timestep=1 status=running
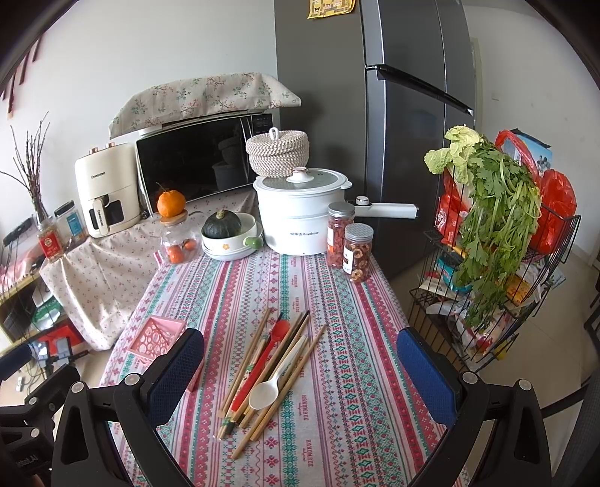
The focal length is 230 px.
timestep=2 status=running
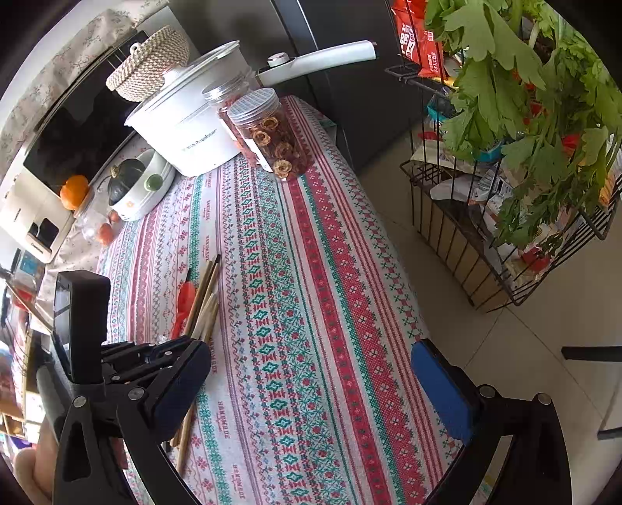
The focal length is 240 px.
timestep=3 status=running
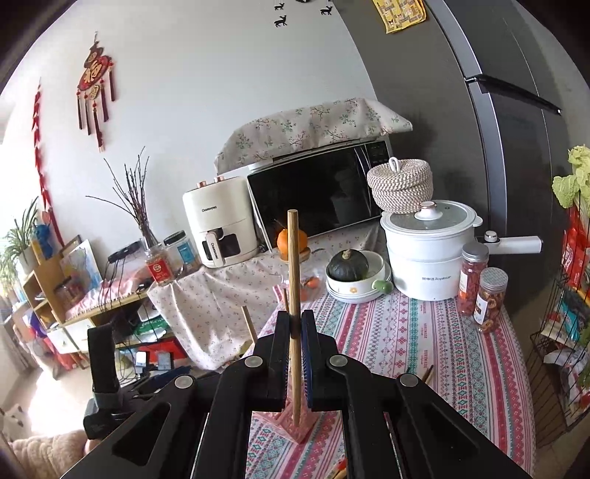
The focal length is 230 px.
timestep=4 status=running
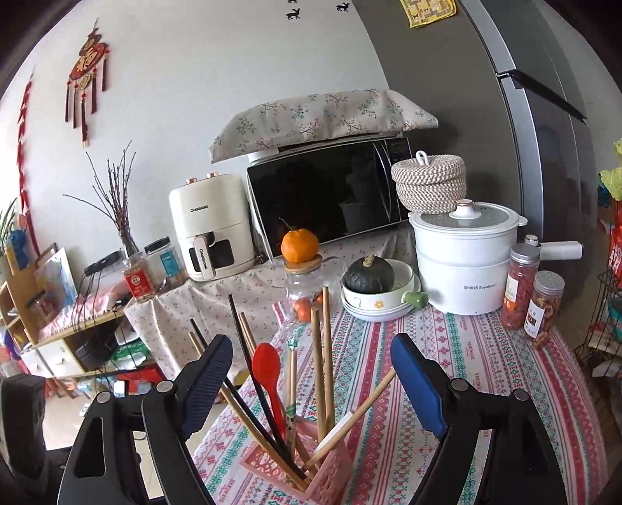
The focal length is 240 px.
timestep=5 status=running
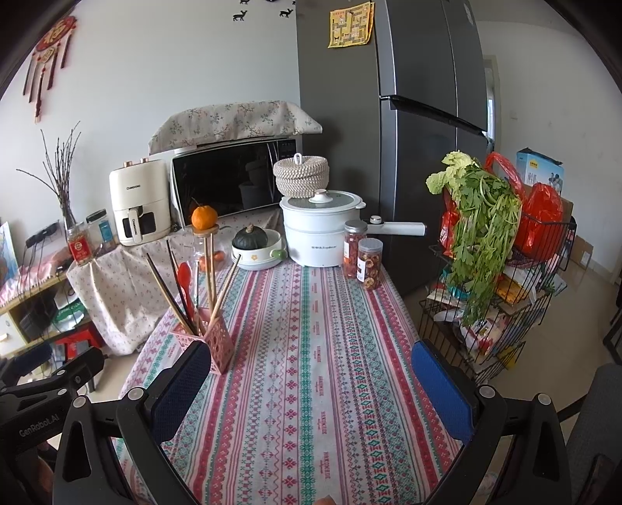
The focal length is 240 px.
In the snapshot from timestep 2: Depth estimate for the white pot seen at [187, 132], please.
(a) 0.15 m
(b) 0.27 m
(b) 0.27 m

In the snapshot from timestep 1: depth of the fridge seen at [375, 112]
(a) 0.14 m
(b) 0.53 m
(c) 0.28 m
(b) 0.53 m

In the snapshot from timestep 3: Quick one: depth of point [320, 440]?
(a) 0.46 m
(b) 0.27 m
(b) 0.27 m

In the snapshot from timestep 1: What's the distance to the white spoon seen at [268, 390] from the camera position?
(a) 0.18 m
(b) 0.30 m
(b) 0.30 m

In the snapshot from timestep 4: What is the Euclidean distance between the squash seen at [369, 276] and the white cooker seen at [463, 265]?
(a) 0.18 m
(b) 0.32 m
(a) 0.18 m

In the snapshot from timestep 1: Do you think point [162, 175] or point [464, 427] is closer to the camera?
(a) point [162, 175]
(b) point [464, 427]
(b) point [464, 427]

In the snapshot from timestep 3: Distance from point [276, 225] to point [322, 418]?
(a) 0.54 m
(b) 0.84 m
(a) 0.54 m

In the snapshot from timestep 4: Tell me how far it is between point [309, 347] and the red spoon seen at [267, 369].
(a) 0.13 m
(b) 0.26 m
(b) 0.26 m

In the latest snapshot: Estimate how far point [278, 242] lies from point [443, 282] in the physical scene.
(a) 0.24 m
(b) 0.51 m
(b) 0.51 m

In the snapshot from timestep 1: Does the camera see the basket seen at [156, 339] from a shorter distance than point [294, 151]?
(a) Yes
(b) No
(a) Yes

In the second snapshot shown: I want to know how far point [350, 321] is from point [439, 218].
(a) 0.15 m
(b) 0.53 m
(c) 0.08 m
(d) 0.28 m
(d) 0.28 m

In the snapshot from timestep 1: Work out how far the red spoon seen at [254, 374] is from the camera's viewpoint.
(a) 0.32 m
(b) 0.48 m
(a) 0.32 m

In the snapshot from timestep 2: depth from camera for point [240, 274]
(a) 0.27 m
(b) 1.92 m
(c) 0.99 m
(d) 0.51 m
(a) 0.27 m

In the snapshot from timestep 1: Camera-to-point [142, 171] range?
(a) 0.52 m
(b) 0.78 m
(a) 0.52 m

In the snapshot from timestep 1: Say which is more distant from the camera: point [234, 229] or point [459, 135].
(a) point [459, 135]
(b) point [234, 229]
(b) point [234, 229]

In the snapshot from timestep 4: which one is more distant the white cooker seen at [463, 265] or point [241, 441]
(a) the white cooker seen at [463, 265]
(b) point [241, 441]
(a) the white cooker seen at [463, 265]

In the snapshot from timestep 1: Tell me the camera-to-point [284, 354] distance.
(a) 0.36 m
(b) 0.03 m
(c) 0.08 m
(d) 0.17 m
(a) 0.36 m

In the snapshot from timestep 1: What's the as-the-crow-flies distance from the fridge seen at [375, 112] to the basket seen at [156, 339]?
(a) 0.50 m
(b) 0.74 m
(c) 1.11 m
(b) 0.74 m

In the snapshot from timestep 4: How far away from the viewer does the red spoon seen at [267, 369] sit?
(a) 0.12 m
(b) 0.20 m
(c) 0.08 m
(b) 0.20 m

